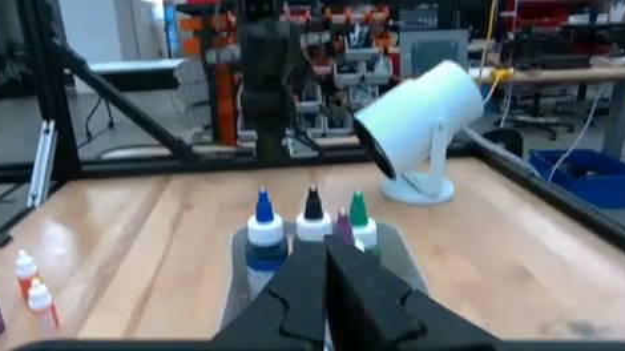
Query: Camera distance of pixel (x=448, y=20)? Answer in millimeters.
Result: 3847 millimeters
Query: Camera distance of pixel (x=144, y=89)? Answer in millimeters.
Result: 3472 millimeters
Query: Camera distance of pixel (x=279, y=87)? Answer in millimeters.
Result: 701 millimeters
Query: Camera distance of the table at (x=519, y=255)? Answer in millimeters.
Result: 470 millimeters
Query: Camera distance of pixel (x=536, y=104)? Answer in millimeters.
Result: 3722 millimeters
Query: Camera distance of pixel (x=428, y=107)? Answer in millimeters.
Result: 563 millimeters
